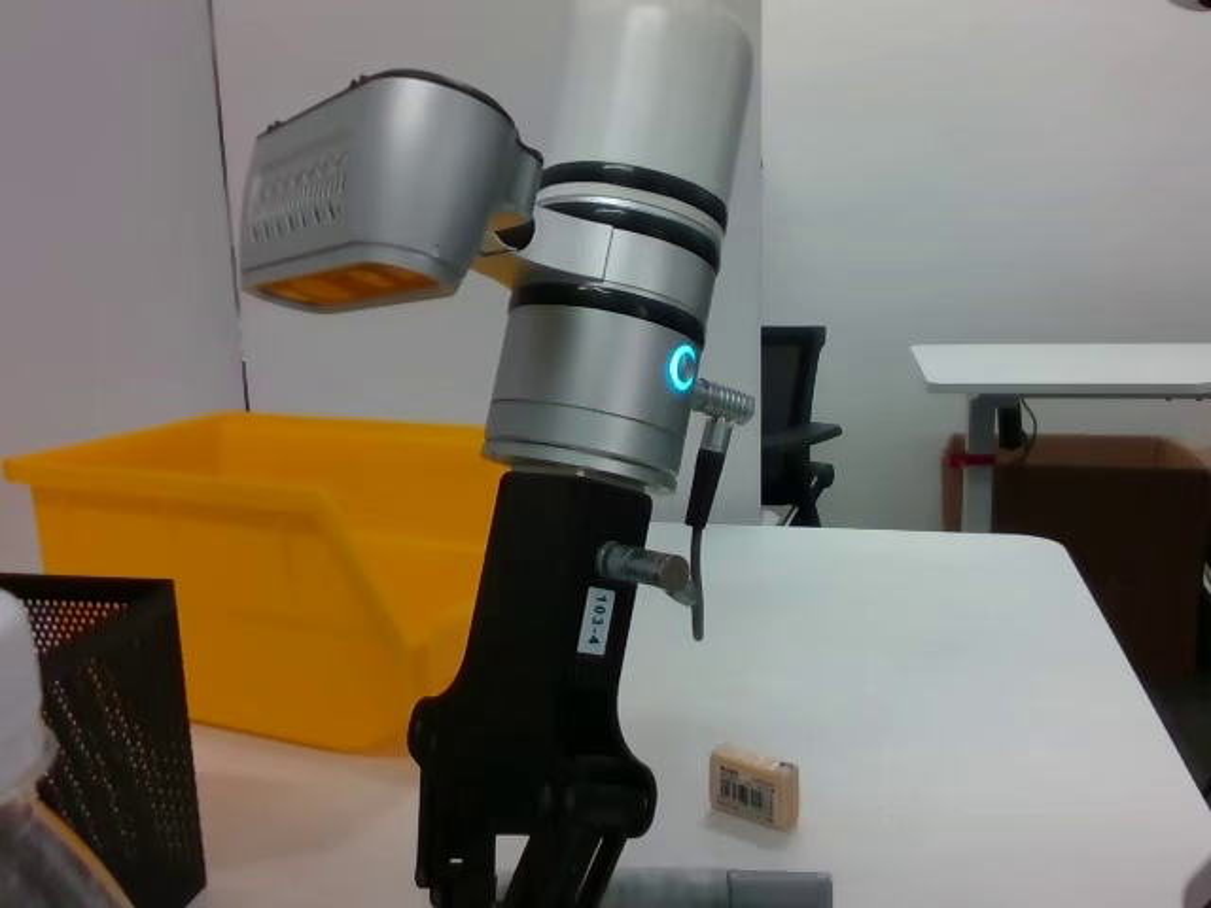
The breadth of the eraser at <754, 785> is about 0.033 m.
